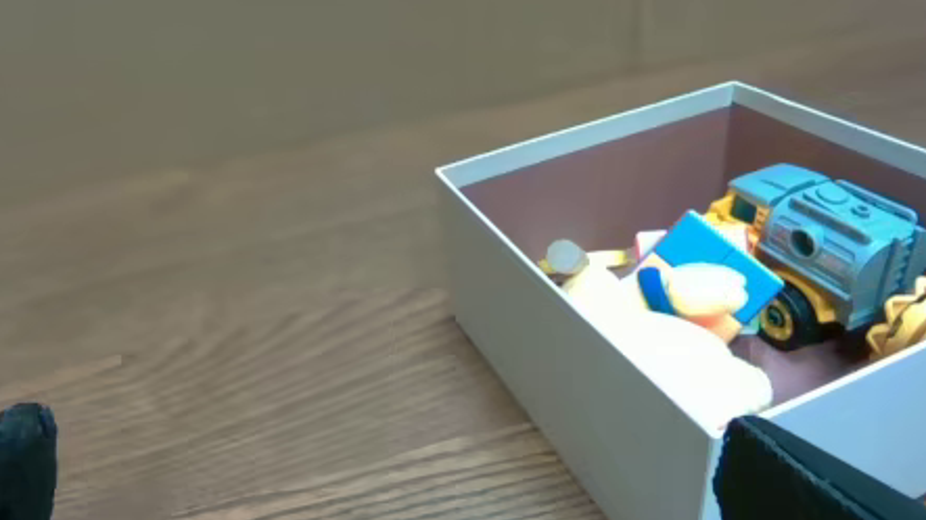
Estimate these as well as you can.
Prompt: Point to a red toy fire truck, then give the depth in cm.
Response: I don't see any red toy fire truck in this image.

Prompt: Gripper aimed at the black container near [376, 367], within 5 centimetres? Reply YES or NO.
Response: I can't spot any black container.

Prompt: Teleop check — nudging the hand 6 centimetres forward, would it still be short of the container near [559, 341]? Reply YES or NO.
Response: YES

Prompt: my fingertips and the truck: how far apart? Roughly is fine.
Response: about 27 centimetres

